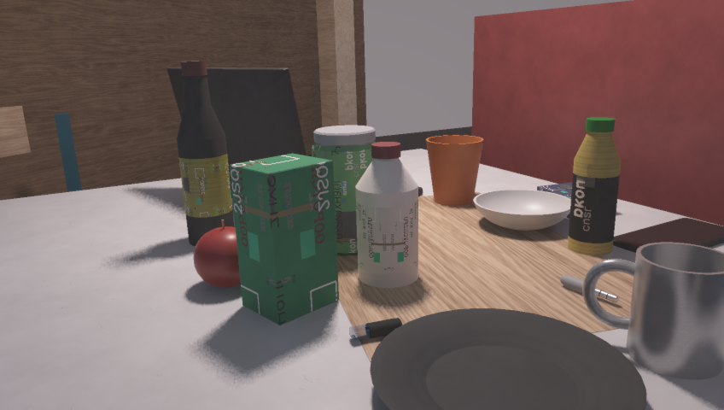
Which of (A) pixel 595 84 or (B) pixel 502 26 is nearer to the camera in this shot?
(A) pixel 595 84

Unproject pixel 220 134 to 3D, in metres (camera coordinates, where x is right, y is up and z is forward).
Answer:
(-0.177, 0.088, 0.701)

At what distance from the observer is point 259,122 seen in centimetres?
79.7

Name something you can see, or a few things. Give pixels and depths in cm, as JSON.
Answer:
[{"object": "mug", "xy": [669, 308], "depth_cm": 40.1}, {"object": "bottle", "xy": [387, 220], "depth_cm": 55.9}, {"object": "plug", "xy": [374, 329], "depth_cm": 47.4}, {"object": "bowl", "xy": [522, 206], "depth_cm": 81.3}]

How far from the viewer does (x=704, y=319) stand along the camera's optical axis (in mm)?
394

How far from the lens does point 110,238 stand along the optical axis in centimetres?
76.4

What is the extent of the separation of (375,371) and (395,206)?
0.647ft

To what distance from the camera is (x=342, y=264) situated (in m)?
0.65

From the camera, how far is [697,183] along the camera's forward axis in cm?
92.8

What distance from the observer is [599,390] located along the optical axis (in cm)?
38.1

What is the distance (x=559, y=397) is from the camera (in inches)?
15.13

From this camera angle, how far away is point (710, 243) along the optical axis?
0.66m

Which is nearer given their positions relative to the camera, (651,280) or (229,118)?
(651,280)

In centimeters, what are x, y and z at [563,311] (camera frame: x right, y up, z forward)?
(18.7, -9.8, 51.6)

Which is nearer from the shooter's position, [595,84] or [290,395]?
[290,395]

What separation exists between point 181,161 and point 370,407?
17.11 inches

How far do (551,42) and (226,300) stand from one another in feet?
2.99

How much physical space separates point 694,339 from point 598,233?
0.828ft
